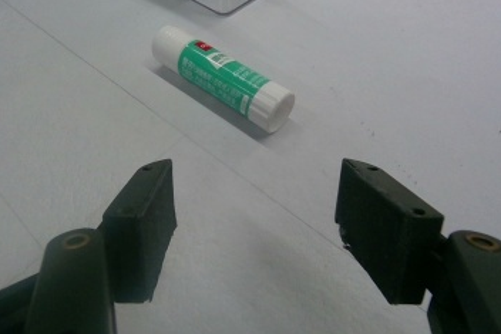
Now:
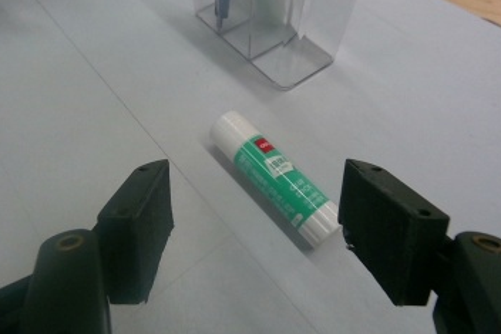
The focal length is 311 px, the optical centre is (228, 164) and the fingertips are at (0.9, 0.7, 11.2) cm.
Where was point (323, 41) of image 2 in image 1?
out of view
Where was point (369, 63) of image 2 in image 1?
out of view
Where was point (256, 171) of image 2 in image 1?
[199, 68]
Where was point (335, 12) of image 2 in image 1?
out of view
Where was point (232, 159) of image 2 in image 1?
[176, 68]
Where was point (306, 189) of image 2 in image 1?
[247, 74]
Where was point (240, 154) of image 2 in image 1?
[182, 59]
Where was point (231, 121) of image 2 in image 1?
[168, 32]
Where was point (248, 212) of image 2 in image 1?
[198, 116]
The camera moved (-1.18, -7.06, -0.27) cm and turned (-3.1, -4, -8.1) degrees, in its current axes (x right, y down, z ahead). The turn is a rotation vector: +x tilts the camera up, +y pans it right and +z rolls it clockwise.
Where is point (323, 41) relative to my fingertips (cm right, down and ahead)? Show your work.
Same point in image 1: out of view, so can't triangulate
Depth ~ 21.8 cm
Right of the camera = (x - centre x) * depth / focal length = (323 - 228) * 21.8 / 311 = 6.7 cm
Down from the camera = (y - centre y) * depth / focal length = (41 - 164) * 21.8 / 311 = -8.6 cm
Offset = (right, down, depth) - fingertips = (6.7, -8.6, 21.8) - (0.9, 0.7, 11.2) = (5.8, -9.3, 10.6) cm
Would closing now pinch that exact spot? no
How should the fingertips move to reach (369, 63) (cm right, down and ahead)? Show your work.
Same point in image 1: out of view, so can't triangulate
Depth ~ 25.1 cm
Right of the camera = (x - centre x) * depth / focal length = (369 - 228) * 25.1 / 311 = 11.4 cm
Down from the camera = (y - centre y) * depth / focal length = (63 - 164) * 25.1 / 311 = -8.2 cm
Offset = (right, down, depth) - fingertips = (11.4, -8.2, 25.1) - (0.9, 0.7, 11.2) = (10.5, -8.9, 13.9) cm
Would closing now pinch that exact spot? no
